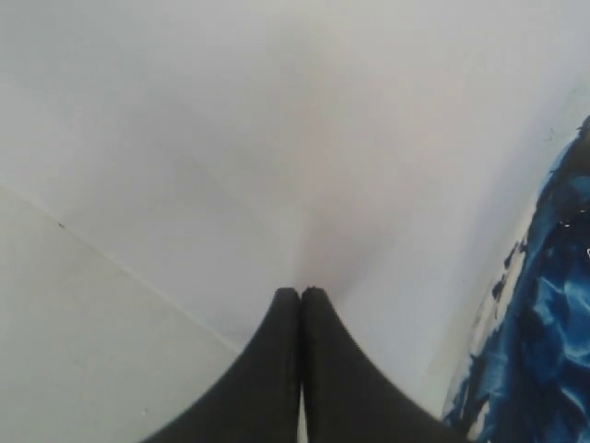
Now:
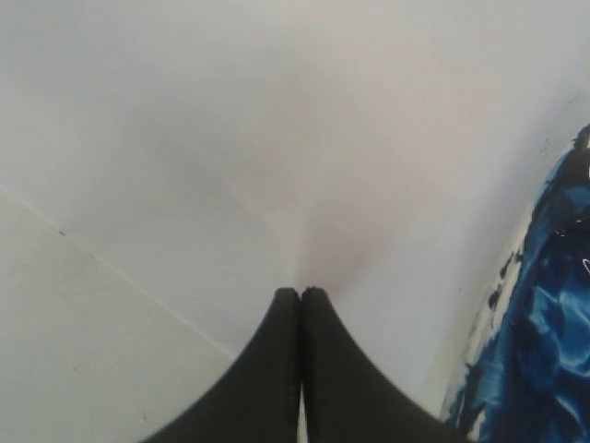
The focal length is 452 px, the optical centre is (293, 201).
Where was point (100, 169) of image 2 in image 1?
[99, 161]
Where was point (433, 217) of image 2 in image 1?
[436, 208]
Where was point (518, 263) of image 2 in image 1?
[522, 253]
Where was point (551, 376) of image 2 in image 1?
[556, 367]
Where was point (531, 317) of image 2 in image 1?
[535, 307]
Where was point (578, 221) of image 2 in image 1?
[582, 210]
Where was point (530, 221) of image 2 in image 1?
[534, 210]
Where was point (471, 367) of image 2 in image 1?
[475, 358]
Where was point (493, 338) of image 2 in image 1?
[497, 329]
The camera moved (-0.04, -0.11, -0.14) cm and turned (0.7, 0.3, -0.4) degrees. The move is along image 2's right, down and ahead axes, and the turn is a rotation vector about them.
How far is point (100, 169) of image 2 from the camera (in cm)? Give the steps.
Same point in image 1: (99, 161)
Lens distortion: small
Without the rotation = (99, 161) rotated by (-0.7, -0.3, 0.4) degrees = (97, 165)
Shift in y = 165 - 169 = -4 px, too small to triangulate
Depth ~ 11.9 cm
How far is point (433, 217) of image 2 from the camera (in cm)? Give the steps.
Same point in image 1: (436, 208)
Lens distortion: small
Without the rotation = (436, 208) rotated by (-0.7, -0.3, 0.4) degrees = (433, 214)
Shift in y = 214 - 217 = -3 px, too small to triangulate
Depth ~ 15.9 cm
